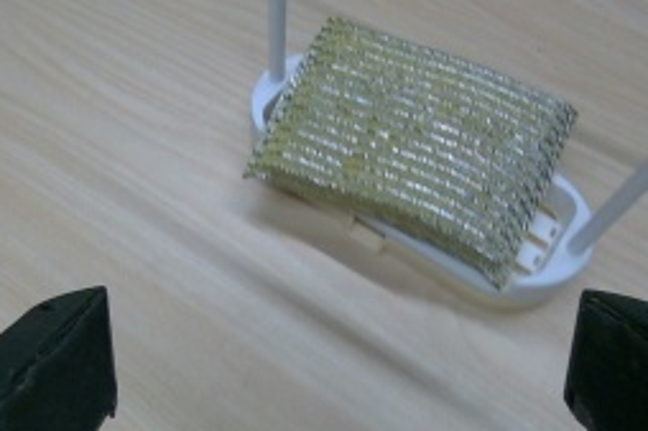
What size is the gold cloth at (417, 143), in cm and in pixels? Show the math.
True size: about 12.5 cm
Edges: (287, 87), (542, 198)
Apparent size = sqrt((542 - 287)^2 + (198 - 87)^2) = 278 px
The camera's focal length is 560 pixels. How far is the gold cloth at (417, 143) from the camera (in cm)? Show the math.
Distance = focal length * true size / apparent size = 560 * 12.5 / 278 = 25.2 cm
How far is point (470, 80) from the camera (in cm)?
25.1
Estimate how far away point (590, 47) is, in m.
0.324
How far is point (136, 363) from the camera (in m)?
0.234
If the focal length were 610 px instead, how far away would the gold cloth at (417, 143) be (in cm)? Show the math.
Distance = focal length * true size / apparent size = 610 * 12.5 / 278 = 27.4 cm
